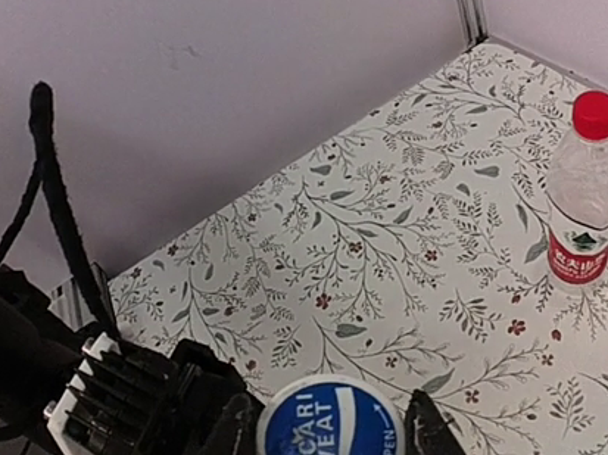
Query: If you crop this photo a little at a time from the top edge, which of the blue cap near [330, 433] or the labelled bottle near [589, 161] gets cut off first?
Result: the labelled bottle
Query: Would a line sliding down from the top of the photo reach the labelled bottle near [589, 161] before the blue cap near [330, 433]?
Result: yes
Query: If this image is rotated 90 degrees clockwise, would the red cap near [595, 108] end up below or above the gripper?
Result: below
Query: In a photo editor, should I drag the blue cap near [330, 433] left or right to bring it horizontally closer to the red cap near [595, 108]?
Result: right
Query: With +z pointing forward from the camera, does the red cap near [595, 108] have the lesser z coordinate compared with the blue cap near [330, 433]?
Result: no
